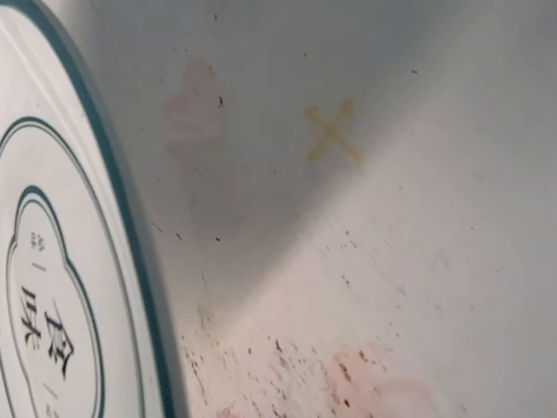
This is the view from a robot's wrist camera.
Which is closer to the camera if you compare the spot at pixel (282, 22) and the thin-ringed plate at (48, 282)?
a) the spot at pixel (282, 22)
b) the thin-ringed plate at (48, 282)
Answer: b
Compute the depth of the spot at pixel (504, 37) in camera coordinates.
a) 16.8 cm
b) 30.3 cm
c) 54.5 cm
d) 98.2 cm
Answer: a
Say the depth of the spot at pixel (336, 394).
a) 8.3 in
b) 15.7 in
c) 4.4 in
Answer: a
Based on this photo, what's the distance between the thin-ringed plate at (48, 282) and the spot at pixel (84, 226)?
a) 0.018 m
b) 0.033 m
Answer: b
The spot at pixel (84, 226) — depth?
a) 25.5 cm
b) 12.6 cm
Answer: b
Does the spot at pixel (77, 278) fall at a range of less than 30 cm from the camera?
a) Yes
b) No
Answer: a
